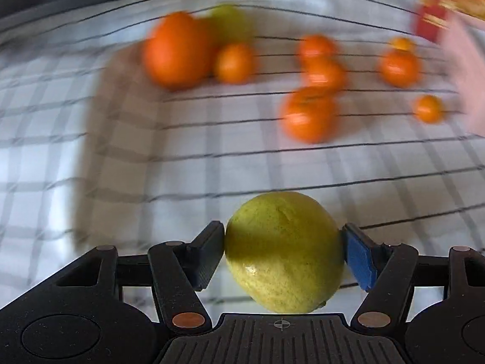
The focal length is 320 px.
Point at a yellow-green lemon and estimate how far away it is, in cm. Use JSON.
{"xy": [284, 262], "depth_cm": 12.0}
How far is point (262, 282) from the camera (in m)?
0.122
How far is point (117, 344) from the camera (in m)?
0.048
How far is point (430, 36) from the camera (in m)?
0.428
